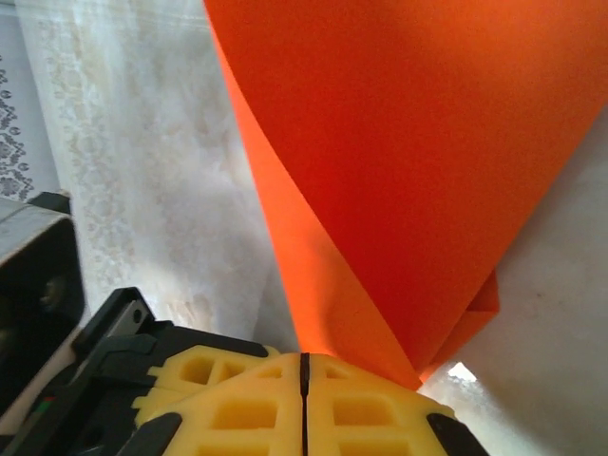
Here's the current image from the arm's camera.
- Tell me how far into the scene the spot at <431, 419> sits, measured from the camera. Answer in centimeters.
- It's roughly 6.1 centimeters from the lens.
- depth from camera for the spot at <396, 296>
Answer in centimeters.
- It's roughly 8.1 centimeters from the lens.
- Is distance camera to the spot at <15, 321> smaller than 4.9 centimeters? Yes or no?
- No.
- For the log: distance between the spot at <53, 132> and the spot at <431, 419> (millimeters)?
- Around 642 millimeters, point to point.
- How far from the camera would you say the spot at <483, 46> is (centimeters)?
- The camera is 6.4 centimeters from the spot at <483, 46>.
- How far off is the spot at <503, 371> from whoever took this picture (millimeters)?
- Maybe 81 millimeters.
